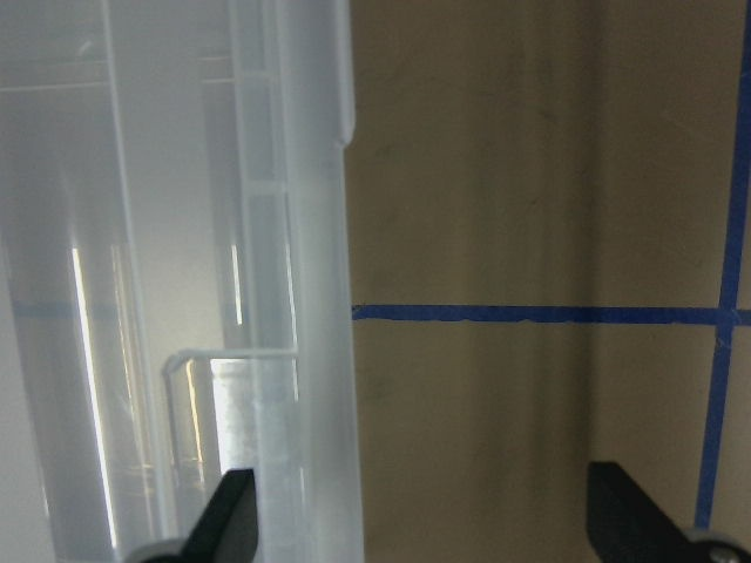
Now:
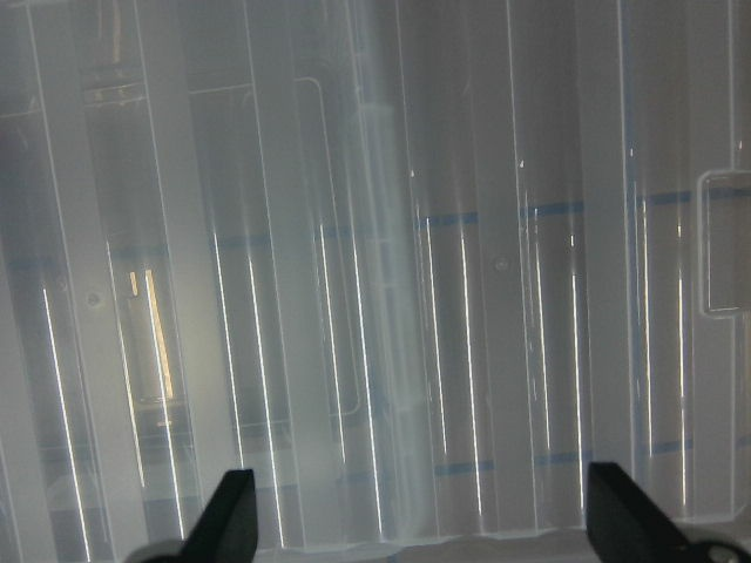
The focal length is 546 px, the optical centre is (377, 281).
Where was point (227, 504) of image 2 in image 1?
on the gripper
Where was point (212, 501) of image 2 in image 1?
on the gripper
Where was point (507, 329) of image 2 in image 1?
out of view
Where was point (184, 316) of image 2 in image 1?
out of view
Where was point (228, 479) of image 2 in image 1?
on the gripper
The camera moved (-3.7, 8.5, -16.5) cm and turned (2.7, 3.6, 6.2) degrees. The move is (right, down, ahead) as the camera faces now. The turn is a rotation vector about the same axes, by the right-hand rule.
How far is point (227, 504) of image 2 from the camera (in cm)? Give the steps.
In image 1: it moves with the camera, so can't triangulate
Estimated depth ≈ 12.5 cm
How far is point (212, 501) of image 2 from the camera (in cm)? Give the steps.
In image 1: it moves with the camera, so can't triangulate
Estimated depth ≈ 12.7 cm
